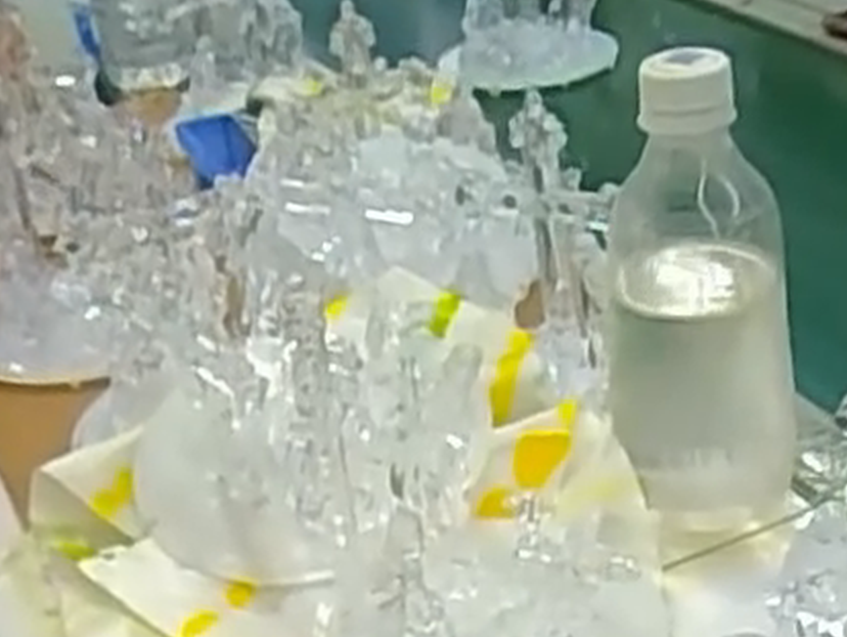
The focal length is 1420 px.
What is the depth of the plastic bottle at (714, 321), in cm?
50.3
